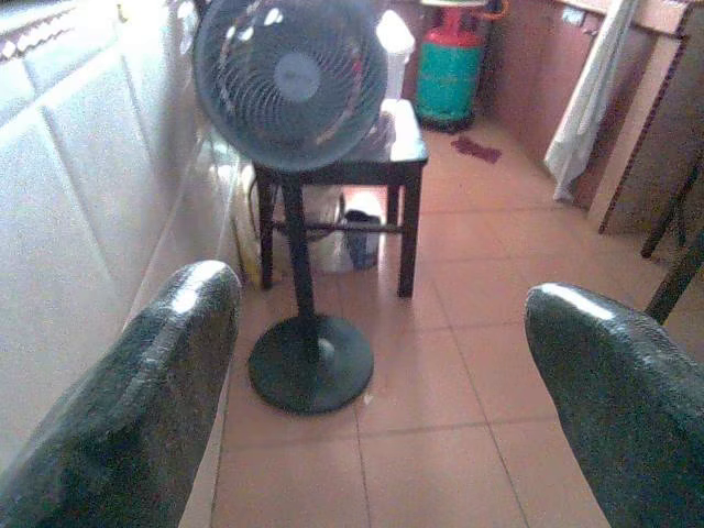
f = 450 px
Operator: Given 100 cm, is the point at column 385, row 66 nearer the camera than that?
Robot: yes
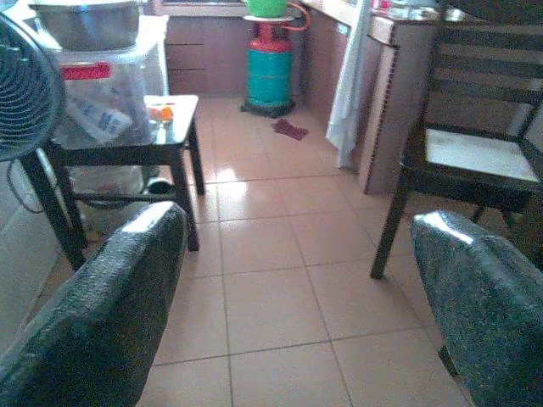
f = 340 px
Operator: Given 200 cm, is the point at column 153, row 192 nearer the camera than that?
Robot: yes
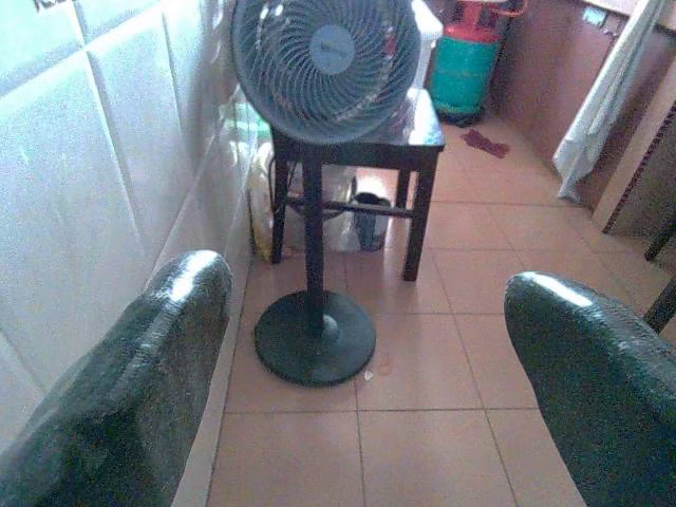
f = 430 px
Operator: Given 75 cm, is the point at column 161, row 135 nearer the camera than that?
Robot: yes
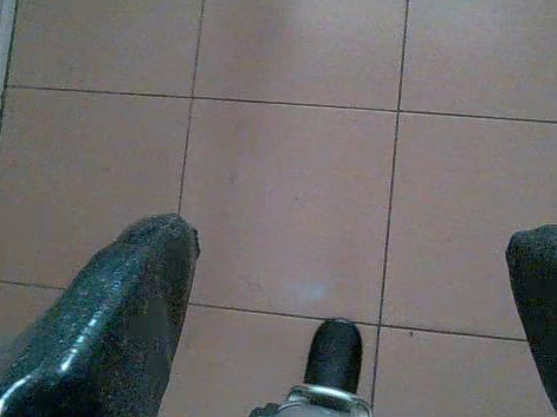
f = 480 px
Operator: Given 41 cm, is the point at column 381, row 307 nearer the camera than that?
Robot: no
